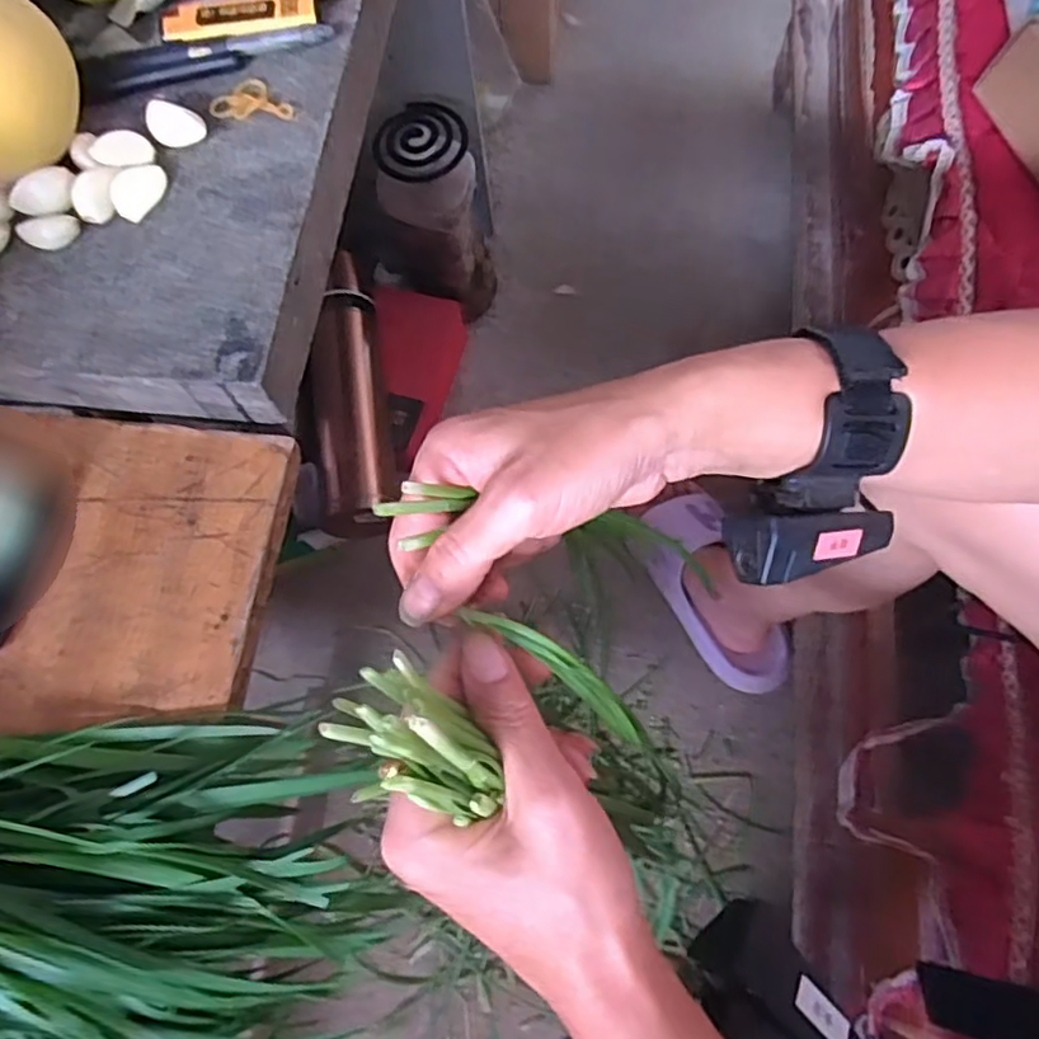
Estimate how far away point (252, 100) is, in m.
0.36
